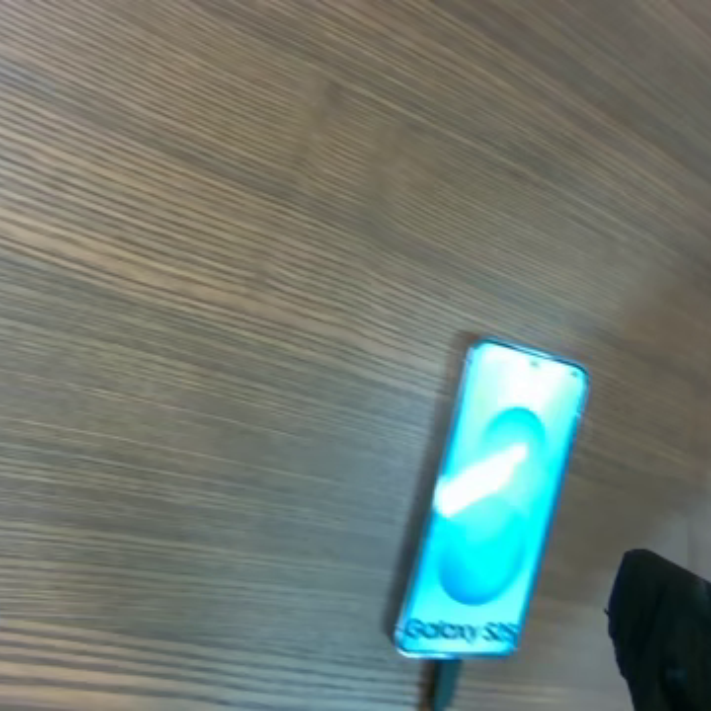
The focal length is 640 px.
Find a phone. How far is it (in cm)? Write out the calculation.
Pixel: (520, 392)
Edges: (453, 656), (532, 350)
Size in the image = √((532 − 453)² + (656 − 350)²) = 316 px
Real size ≈ 14.5 cm
Depth = focal length × real size ÷ size in the image = 640 × 14.5 ÷ 316 = 29.4 cm
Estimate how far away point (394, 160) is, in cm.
25.8
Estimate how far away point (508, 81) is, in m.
0.276
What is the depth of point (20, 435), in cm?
21.3
